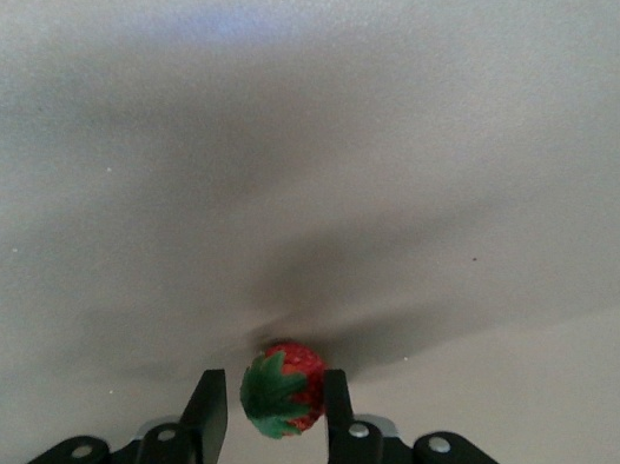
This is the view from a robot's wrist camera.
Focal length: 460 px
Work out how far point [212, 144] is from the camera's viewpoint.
The z-distance from the camera to point [212, 144] is 13.3 cm.
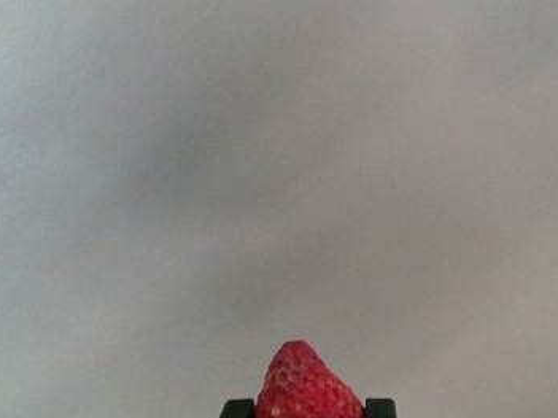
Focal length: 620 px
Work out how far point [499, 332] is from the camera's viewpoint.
The z-distance from the camera to point [499, 332] is 34.6 cm.
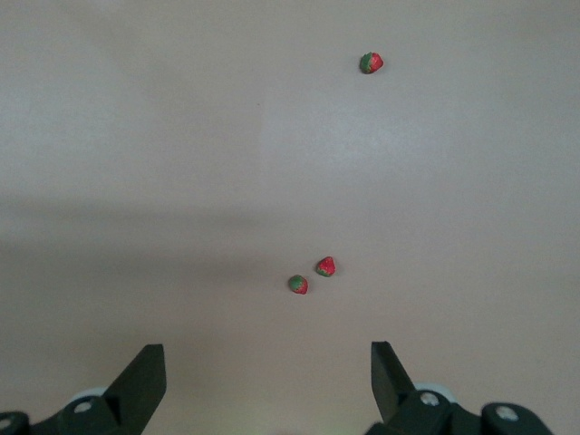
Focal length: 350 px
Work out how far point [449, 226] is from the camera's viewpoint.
The z-distance from the camera to point [449, 226] is 64.1 cm.
